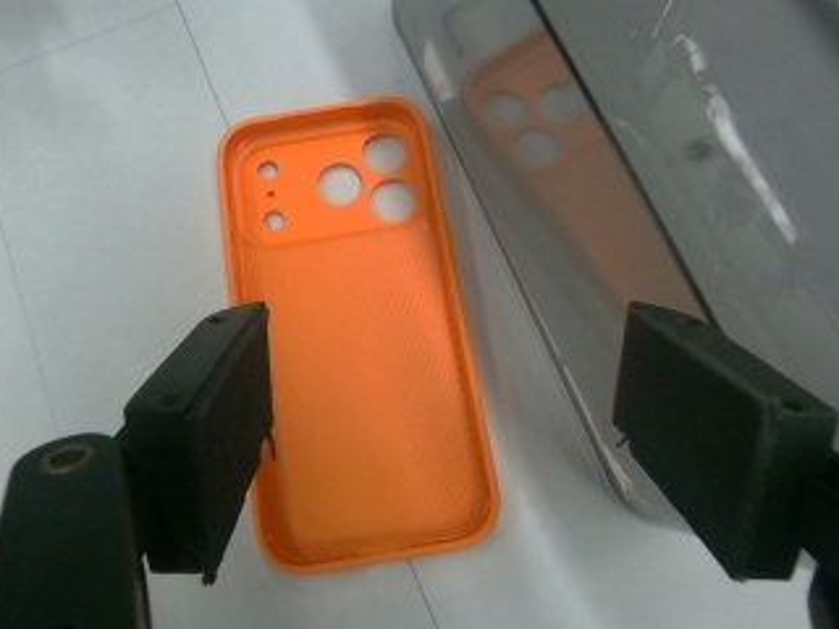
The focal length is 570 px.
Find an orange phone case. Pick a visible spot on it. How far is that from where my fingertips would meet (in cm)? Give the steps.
Where the fingertips would meet: at (436, 357), depth ≈ 11.2 cm
Orange phone case: at (376, 486), depth ≈ 18.1 cm
Ahead = object depth - fingertip depth = 18.1 - 11.2 = 6.9 cm
Right of the fingertips ≈ -1.4 cm
Down from the fingertips ≈ 4.6 cm
Distance = sqrt(ahead^2 + right^2 + down^2) = sqrt(6.9^2 + (-1.4)^2 + 4.6^2) = 8.4 cm
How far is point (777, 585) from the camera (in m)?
0.170
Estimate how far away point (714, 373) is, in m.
0.077
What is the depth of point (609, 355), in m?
0.189
